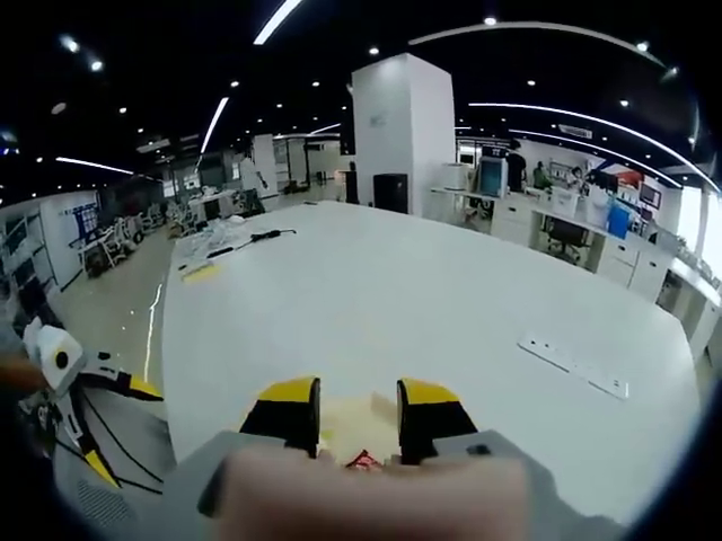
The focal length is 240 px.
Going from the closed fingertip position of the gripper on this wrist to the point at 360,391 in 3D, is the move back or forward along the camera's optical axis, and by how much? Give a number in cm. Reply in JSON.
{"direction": "forward", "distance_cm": 19.1}

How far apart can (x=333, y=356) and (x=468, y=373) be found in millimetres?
226

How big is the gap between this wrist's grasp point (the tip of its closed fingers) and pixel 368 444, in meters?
0.18

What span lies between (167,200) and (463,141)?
8.62m

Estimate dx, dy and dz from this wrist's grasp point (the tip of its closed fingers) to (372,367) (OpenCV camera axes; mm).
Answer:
(11, 92, 231)

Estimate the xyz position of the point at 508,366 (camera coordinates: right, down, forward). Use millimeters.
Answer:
(252, 154, 323)

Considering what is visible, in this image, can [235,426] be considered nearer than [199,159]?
Yes

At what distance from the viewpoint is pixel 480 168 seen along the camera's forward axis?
2013 mm

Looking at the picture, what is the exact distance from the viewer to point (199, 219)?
4182 millimetres

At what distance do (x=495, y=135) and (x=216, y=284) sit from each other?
7.06 metres

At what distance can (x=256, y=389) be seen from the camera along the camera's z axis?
1.042 ft

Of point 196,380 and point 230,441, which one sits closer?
point 230,441

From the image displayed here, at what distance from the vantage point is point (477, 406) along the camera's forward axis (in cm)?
27.0

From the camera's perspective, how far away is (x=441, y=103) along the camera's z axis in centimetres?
242.7

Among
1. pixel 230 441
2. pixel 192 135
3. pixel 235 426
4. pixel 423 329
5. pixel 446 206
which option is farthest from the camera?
pixel 192 135

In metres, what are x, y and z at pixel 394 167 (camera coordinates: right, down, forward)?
(0.439, -1.339, 2.710)

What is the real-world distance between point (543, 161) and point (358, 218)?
653.5cm

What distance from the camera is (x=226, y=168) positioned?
18.013ft

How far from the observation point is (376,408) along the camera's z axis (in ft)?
0.90

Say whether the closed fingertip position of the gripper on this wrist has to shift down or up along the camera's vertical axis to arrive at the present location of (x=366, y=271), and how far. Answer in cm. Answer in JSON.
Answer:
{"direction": "up", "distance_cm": 6.8}

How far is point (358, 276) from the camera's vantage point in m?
0.64

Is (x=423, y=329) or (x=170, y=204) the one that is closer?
(x=423, y=329)

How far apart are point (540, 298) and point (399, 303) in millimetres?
382

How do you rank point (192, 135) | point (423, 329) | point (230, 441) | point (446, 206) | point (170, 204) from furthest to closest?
point (170, 204), point (192, 135), point (446, 206), point (423, 329), point (230, 441)

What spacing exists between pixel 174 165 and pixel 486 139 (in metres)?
8.63

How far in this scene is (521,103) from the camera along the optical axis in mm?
2787

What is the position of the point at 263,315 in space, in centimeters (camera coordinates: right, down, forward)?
(-21.2, 8.8, 49.5)
